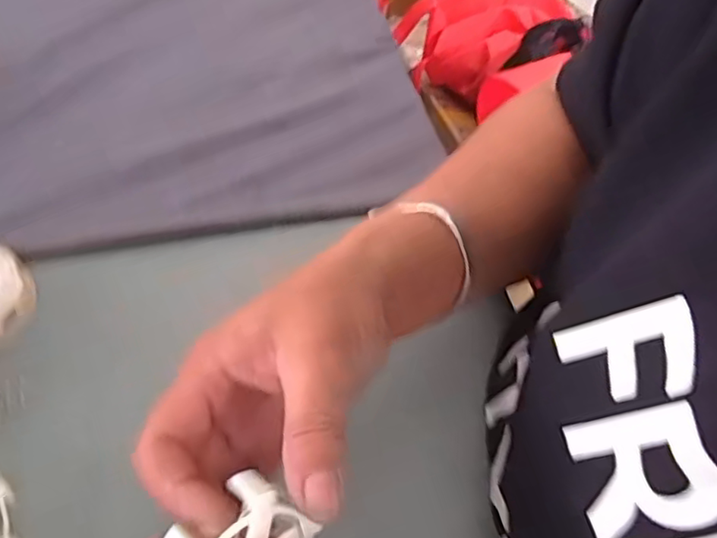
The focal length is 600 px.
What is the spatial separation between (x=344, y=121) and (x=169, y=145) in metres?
0.136

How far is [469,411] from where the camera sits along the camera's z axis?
373 mm

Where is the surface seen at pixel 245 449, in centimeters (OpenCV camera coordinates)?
(-5.1, 8.0, 26.5)

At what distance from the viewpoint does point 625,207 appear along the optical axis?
0.882 ft

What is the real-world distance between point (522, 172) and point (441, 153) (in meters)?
0.138

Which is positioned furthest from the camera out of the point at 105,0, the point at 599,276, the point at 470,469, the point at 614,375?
the point at 105,0

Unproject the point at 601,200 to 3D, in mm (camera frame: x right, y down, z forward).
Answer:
(111, -32, 289)

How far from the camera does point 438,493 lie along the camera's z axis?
1.142 feet

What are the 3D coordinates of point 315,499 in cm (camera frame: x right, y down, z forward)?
(-1.5, 7.9, 20.7)

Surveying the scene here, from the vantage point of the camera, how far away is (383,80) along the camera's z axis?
1.660 feet

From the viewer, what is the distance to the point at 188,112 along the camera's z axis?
18.11 inches

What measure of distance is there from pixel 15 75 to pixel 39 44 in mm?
42

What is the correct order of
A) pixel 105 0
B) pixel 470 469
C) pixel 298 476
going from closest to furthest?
pixel 298 476 → pixel 470 469 → pixel 105 0

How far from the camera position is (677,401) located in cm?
21.5

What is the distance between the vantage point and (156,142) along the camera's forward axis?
1.443ft

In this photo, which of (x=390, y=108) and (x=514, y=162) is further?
(x=390, y=108)

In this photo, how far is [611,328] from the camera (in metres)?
0.249

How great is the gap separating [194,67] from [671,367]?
0.417 metres

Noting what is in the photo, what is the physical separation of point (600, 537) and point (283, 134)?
336 millimetres

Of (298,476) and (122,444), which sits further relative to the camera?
(122,444)

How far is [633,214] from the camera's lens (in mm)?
262

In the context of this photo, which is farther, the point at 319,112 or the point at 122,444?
the point at 319,112

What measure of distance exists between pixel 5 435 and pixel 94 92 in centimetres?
27.8
